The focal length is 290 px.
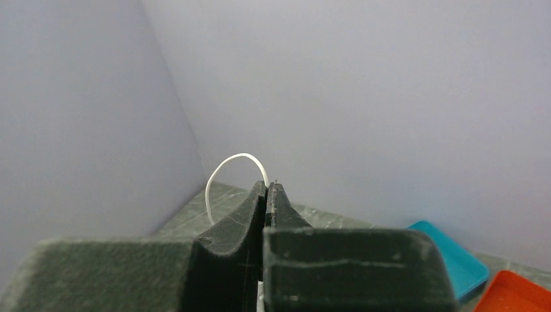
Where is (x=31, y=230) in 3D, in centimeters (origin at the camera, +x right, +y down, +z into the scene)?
(-56.0, 16.9, 65.9)

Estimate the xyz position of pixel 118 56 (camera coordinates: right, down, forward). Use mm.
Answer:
(-424, -269, 772)

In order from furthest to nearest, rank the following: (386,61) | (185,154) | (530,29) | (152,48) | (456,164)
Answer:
(185,154)
(152,48)
(456,164)
(386,61)
(530,29)

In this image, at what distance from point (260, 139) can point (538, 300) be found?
74.1 centimetres

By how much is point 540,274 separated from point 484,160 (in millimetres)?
305

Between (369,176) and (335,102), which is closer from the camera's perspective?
(335,102)

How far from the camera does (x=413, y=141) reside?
2.061ft

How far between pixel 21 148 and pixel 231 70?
511mm

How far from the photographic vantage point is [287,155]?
851 mm

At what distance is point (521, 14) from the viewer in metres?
0.425

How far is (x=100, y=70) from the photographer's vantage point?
737mm

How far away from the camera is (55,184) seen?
2.253 ft

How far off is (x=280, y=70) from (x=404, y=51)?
0.290m

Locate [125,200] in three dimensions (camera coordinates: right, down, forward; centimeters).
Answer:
(-44.3, 13.1, 85.0)

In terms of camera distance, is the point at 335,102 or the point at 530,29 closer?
the point at 530,29

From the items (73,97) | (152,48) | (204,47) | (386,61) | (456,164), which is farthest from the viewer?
(152,48)

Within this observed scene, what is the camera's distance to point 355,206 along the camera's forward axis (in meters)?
0.819

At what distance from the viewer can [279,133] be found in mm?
821

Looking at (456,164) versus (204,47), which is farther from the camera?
(204,47)

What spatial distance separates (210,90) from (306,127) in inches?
12.90

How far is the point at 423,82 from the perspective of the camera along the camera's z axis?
55.2 cm

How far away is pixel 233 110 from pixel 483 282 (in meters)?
0.749

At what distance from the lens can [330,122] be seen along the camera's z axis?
28.15 inches
